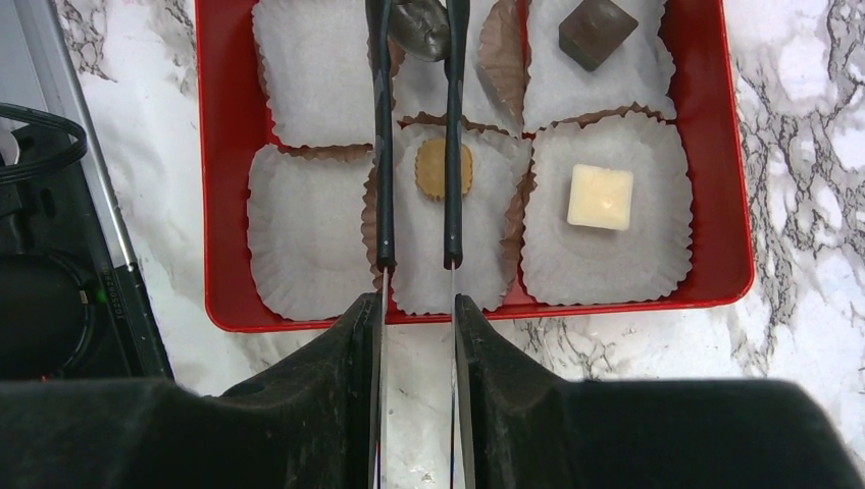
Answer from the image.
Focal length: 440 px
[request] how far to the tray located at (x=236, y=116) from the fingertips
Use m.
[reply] 0.122 meters.
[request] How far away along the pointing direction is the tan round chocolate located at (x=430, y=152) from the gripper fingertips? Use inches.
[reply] 3.2 inches.
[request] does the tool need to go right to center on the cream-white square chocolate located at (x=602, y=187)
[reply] Yes.
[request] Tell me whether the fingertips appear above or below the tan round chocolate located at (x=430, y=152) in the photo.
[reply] Below.
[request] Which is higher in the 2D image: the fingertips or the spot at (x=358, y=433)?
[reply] The fingertips.
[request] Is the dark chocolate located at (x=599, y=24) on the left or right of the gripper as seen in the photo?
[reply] Right.
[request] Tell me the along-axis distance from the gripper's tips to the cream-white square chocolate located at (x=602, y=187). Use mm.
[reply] 65 millimeters.
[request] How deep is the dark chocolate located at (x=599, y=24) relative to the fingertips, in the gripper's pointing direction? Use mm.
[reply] 124 millimeters.
